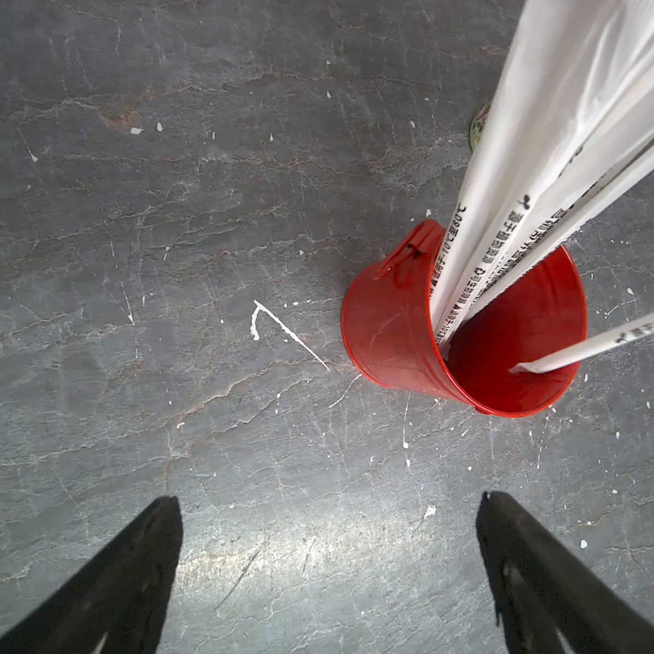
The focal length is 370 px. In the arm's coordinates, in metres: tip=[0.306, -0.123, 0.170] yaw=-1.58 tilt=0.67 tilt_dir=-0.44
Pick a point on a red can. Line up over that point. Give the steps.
Red can: at (392, 333)
Spot straight below the gripper: (255, 426)
Gap right in the image: about 0.062 m
Gap up in the image: about 0.053 m
Image right, in the arm's axes = (cos(yaw), sin(yaw)) = (cos(-1.58), sin(-1.58)) = (-0.009, -1.000)
Image up, in the arm's axes = (-sin(yaw), cos(yaw)) = (1.000, -0.009)
Move = gap right * image right + gap up * image up = 0.062 * (-0.009, -1.000) + 0.053 * (1.000, -0.009) = (0.052, -0.062) m
New position = tip + move = (0.306, -0.123) + (0.052, -0.062) = (0.358, -0.185) m
Length of the move = sqrt(0.052^2 + (-0.062)^2) = 0.081 m
Lined up to begin with (within 0.02 m)? 0.081 >= 0.02, so no
